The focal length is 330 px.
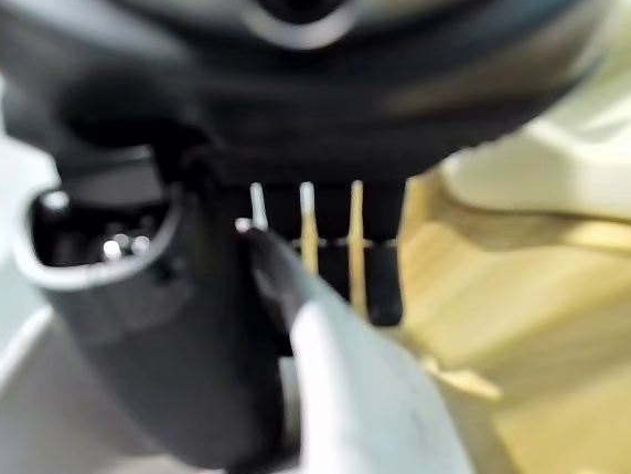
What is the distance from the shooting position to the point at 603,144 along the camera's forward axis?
0.471ft

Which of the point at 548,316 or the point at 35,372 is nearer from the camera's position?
the point at 35,372

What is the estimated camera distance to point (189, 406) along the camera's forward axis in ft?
0.246

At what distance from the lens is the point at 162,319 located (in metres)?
0.062

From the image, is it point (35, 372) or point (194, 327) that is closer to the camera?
point (194, 327)

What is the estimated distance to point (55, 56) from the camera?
4.4 cm

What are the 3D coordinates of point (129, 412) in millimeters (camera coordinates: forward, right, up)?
(76, -42, -40)

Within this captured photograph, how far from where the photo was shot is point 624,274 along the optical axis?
0.130 m

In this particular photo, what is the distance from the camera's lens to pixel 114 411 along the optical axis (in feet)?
0.379

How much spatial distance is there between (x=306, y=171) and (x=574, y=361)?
0.137m

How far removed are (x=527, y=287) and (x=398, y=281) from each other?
0.072 m

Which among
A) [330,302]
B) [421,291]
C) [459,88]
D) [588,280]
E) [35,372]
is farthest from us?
[421,291]

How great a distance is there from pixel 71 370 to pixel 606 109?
0.799 feet

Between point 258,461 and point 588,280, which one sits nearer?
point 258,461

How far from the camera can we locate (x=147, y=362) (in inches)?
2.60

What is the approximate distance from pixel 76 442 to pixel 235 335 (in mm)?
84

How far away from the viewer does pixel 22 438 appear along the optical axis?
0.096 metres

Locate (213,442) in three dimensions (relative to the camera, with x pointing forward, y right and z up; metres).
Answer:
(0.084, -0.026, -0.052)

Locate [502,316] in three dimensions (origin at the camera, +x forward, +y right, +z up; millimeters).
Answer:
(157, 91, -39)

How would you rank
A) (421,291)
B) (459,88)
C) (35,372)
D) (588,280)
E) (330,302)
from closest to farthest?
1. (459,88)
2. (330,302)
3. (35,372)
4. (588,280)
5. (421,291)

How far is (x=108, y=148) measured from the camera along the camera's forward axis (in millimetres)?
56

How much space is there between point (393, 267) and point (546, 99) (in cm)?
9.0

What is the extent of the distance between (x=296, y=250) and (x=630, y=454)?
0.424 ft
